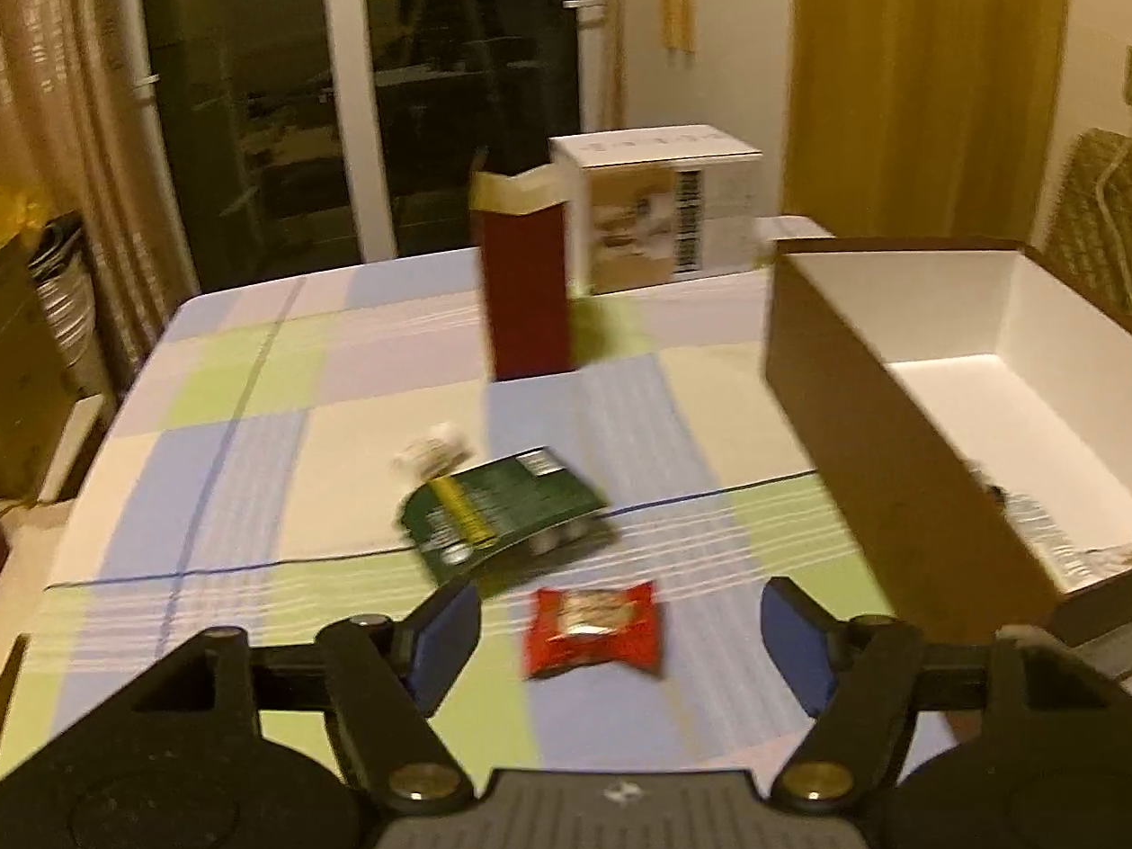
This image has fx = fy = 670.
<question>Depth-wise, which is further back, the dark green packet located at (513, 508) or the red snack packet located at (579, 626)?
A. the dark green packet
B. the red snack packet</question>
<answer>A. the dark green packet</answer>
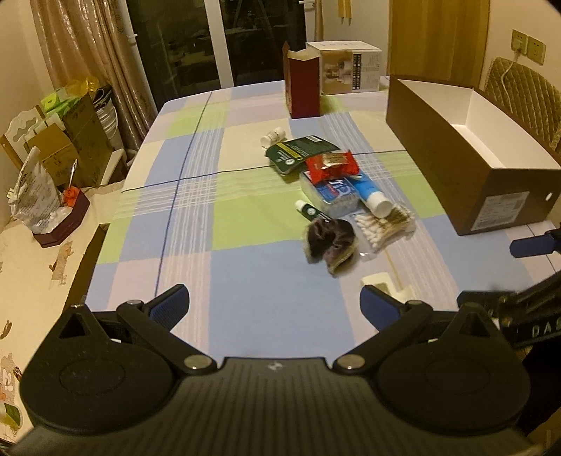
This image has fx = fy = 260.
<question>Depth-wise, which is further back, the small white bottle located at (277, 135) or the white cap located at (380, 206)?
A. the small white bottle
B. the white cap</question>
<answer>A. the small white bottle</answer>
